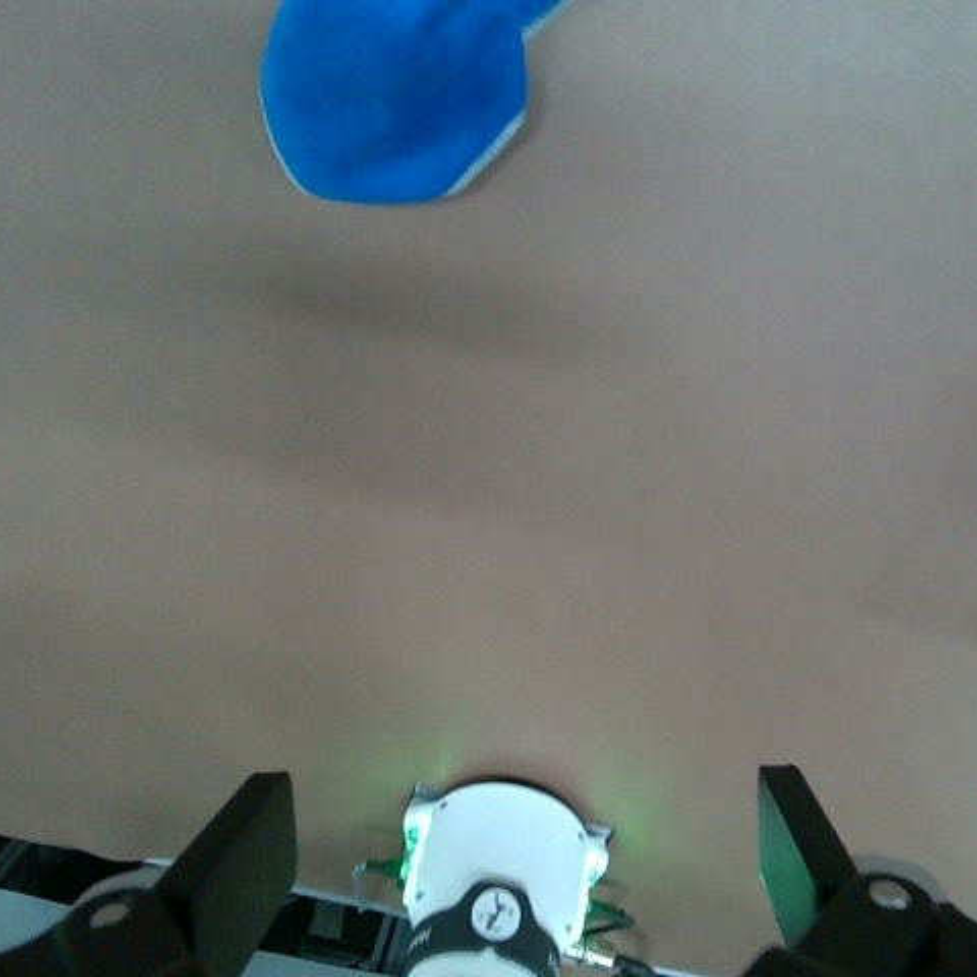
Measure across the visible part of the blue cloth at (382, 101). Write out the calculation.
True size ≈ 13.0 cm
Edge pixels: (263, 101), (524, 101)
Size in the image = 524 − 263 = 261 px
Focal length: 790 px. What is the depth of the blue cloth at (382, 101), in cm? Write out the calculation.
Distance = focal length × true size / size in the image = 790 × 13.0 / 261 = 39.3 cm
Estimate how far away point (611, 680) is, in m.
0.619
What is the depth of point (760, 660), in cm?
59.6
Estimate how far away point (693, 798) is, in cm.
68.3
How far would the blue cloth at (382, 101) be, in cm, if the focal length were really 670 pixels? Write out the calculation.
Distance = focal length × true size / size in the image = 670 × 13.0 / 261 = 33.4 cm
